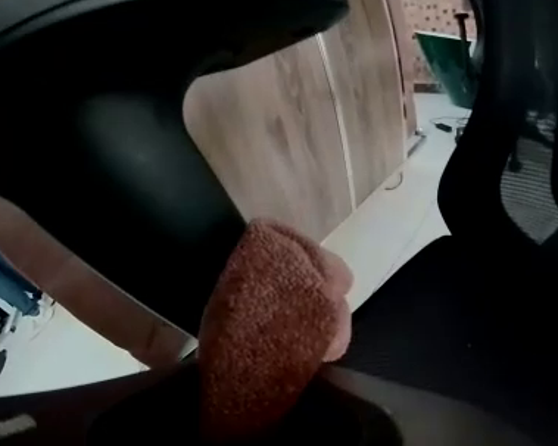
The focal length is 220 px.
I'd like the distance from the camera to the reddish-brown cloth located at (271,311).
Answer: 6.4 centimetres.
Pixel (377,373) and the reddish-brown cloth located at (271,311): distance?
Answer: 10.2 centimetres.
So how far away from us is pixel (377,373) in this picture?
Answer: 11.2 centimetres.
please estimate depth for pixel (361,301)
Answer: 62.3 centimetres.
